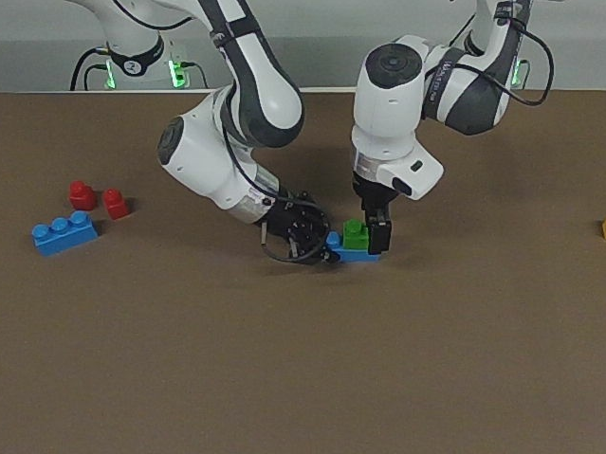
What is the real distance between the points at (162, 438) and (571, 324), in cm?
65.3
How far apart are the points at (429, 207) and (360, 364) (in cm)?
33.1
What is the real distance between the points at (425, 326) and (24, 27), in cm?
160.3
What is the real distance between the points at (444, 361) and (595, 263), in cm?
33.0
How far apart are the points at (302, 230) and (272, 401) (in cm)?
26.3
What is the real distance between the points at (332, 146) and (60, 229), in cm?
52.1
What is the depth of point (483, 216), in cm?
106.7
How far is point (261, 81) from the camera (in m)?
0.765
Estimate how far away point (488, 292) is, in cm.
97.5
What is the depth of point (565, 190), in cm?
109.8
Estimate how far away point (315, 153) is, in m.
1.143
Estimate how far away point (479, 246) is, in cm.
102.5
